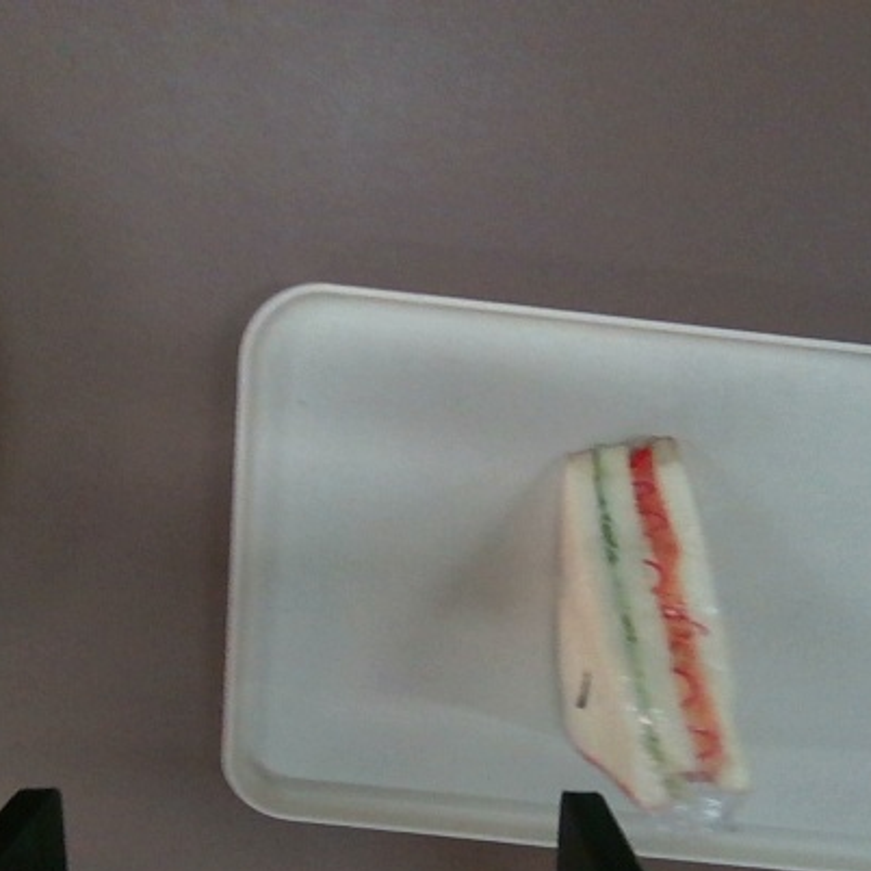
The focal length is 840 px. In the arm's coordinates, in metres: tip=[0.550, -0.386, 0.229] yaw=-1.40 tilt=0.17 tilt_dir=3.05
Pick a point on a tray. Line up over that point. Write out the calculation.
Tray: at (378, 562)
Spot straight below the gripper: (371, 484)
Offset right in the image: about 0.003 m
Offset up in the image: about -0.038 m
Image right, in the arm's axes = (cos(yaw), sin(yaw)) = (cos(-1.40), sin(-1.40)) = (0.170, -0.985)
Image up, in the arm's axes = (-sin(yaw), cos(yaw)) = (0.985, 0.170)
Move = offset right * image right + offset up * image up = 0.003 * (0.170, -0.985) + (-0.038) * (0.985, 0.170) = (-0.037, -0.009) m
Target = tip + move = (0.550, -0.386) + (-0.037, -0.009) = (0.513, -0.395) m
Distance to move = sqrt((-0.037)^2 + (-0.009)^2) = 0.038 m
Lined up before the move (within 0.02 m)? 0.038 >= 0.02, so no
